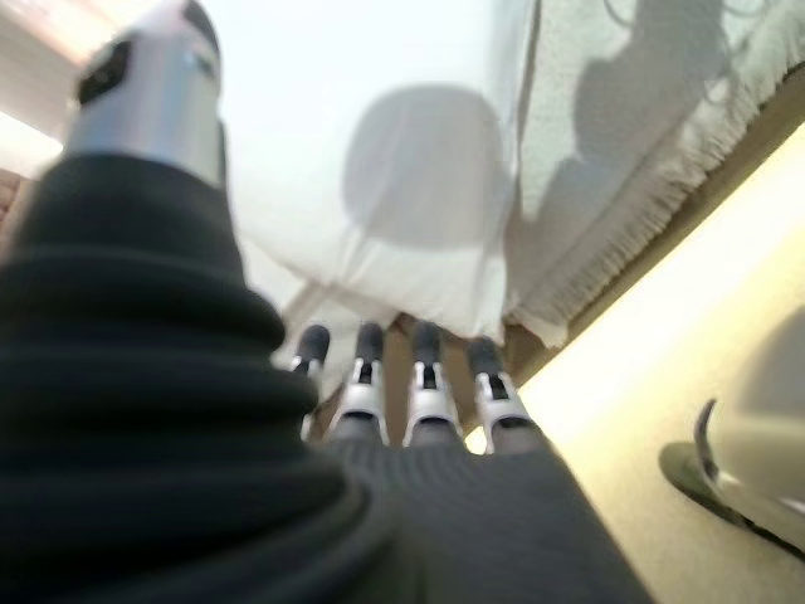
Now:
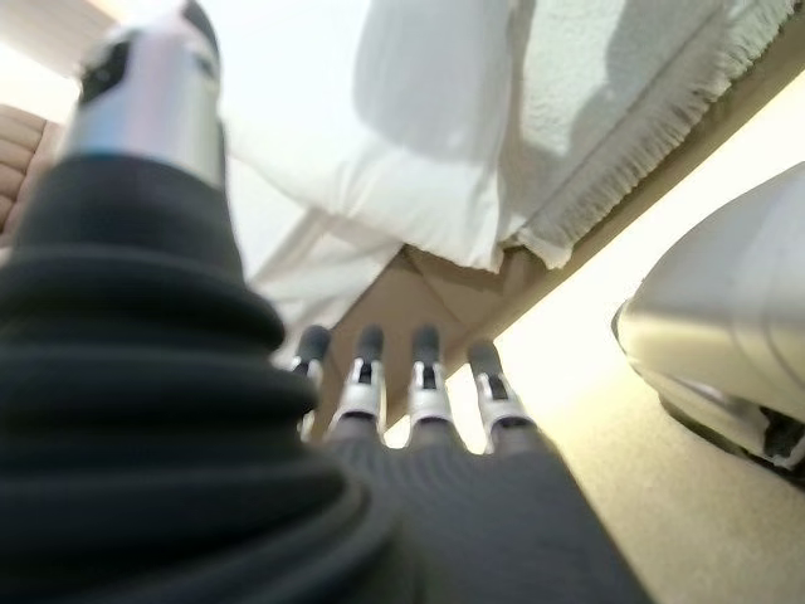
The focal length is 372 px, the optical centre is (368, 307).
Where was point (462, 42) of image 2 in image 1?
[454, 143]
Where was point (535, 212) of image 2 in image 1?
[528, 292]
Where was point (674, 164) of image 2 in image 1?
[657, 247]
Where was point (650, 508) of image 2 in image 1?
[662, 586]
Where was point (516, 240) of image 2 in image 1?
[513, 318]
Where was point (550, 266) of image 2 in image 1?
[548, 343]
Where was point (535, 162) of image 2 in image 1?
[527, 249]
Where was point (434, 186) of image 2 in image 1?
[432, 276]
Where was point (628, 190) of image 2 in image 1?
[616, 272]
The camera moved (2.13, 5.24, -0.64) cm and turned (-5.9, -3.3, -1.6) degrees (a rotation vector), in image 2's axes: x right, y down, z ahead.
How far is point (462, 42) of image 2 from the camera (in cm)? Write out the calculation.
Same point in image 1: (454, 143)
Lens distortion: small
Corrected for the turn = (454, 143) rotated by (5.9, 3.3, 1.6) degrees = (488, 95)
Parallax in y = 95 − 42 = 53 px
Pixels from centre = 95 − 307 = -212 px
Depth = (focal length × move down − pixels from centre × move ahead) ÷ parallax = (372 × 5.24 − (-212) × (-0.64)) ÷ 53 = (1949.28 − 135.68) ÷ 53 = 1813.6 ÷ 53 = 34.2 cm
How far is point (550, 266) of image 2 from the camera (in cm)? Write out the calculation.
Same point in image 1: (548, 343)
Lens distortion: small
Corrected for the turn = (548, 343) rotated by (5.9, 3.3, 1.6) degrees = (574, 311)
Parallax in y = 311 − 266 = 45 px
Pixels from centre = 311 − 307 = 4 px
Depth = (focal length × move down − pixels from centre × move ahead) ÷ parallax = (372 × 5.24 − 4 × (-0.64)) ÷ 45 = (1949.28 − (-2.56)) ÷ 45 = 1951.84 ÷ 45 = 43.4 cm
